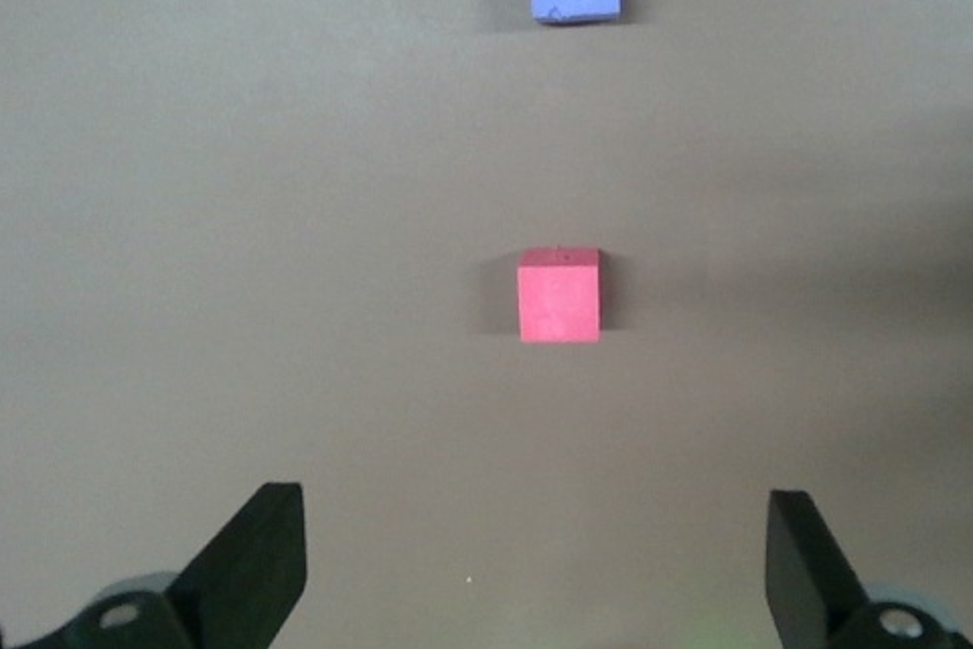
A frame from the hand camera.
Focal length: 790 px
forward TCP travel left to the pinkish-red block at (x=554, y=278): 42.5 cm
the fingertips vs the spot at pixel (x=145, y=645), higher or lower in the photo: higher
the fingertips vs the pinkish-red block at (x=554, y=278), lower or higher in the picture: lower
